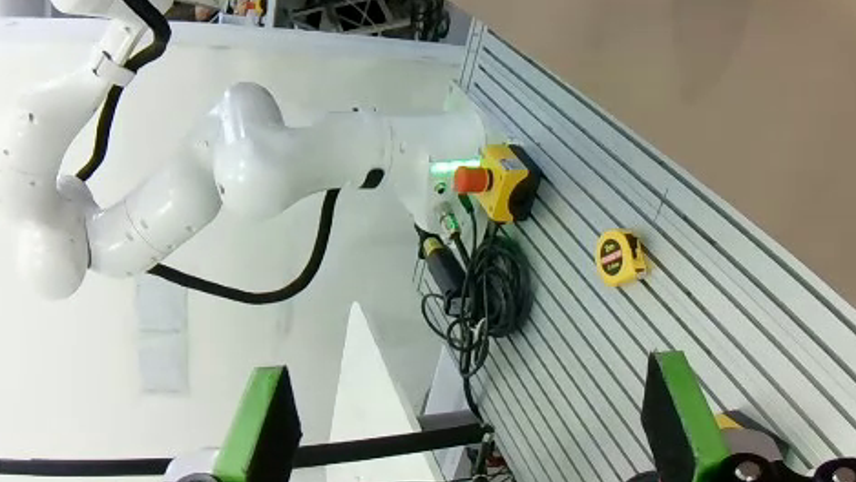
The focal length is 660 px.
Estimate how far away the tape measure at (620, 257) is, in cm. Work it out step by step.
True size ≈ 5.9 cm
Edge pixels: (610, 230), (629, 281)
Apparent size = sqrt((629 - 610)^2 + (281 - 230)^2) = 54 px
Distance from the camera = focal length * true size / apparent size = 660 * 5.9 / 54 = 72.1 cm
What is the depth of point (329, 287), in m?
2.32
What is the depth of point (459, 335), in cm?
103.3
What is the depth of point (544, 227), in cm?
85.6
